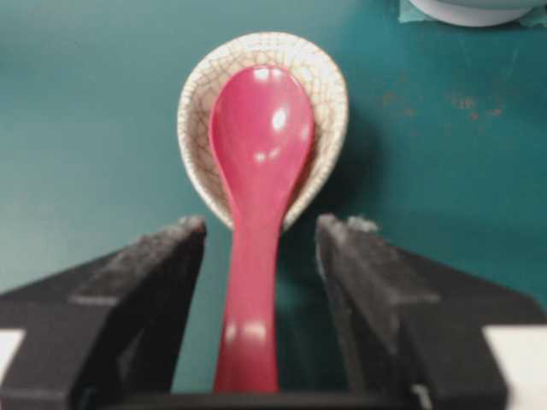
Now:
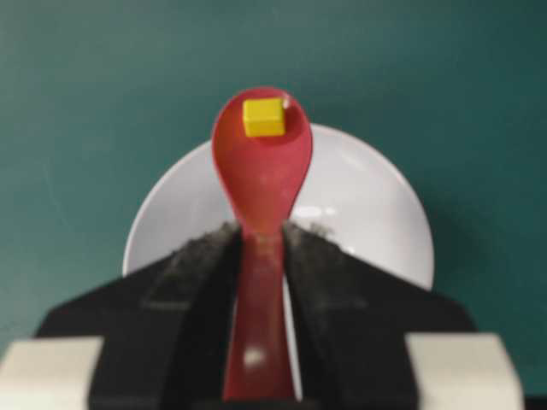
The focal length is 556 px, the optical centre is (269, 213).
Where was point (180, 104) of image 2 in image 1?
out of view
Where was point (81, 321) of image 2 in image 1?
on the gripper
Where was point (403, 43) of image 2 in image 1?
out of view
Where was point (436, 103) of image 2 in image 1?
out of view
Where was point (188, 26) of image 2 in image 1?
out of view
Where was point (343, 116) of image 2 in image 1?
out of view
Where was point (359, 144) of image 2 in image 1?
out of view
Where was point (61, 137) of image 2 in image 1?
out of view
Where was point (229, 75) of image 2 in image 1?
out of view
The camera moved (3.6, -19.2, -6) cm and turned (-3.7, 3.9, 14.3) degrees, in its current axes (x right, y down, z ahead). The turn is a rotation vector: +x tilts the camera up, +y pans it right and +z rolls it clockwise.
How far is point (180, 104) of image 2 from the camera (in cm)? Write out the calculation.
Match in image 1: out of view, so can't triangulate
Depth ≈ 38.0 cm
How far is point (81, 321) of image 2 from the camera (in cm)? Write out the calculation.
Match in image 1: it moves with the camera, so can't triangulate
Depth ≈ 8.2 cm
